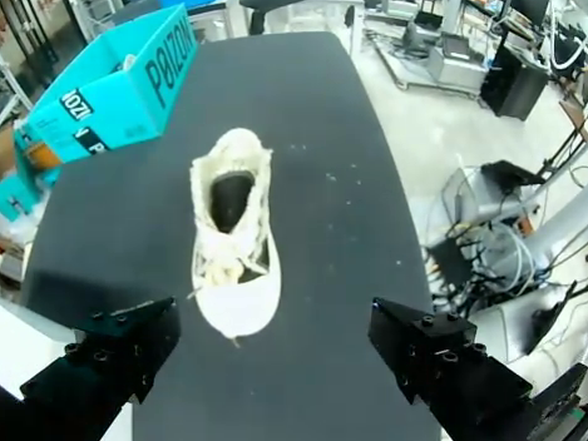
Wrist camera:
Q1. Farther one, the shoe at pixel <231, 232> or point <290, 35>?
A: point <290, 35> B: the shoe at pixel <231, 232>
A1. A: point <290, 35>

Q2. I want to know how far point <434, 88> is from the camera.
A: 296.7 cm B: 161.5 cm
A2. B: 161.5 cm

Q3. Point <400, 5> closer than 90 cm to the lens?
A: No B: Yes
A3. A: No

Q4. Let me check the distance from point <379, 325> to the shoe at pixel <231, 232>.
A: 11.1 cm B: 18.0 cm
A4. B: 18.0 cm

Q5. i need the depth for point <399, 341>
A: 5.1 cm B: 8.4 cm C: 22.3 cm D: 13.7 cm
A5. B: 8.4 cm

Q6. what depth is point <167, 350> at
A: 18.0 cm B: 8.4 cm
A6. B: 8.4 cm

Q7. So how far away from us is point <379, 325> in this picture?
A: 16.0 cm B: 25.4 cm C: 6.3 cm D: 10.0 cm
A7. D: 10.0 cm

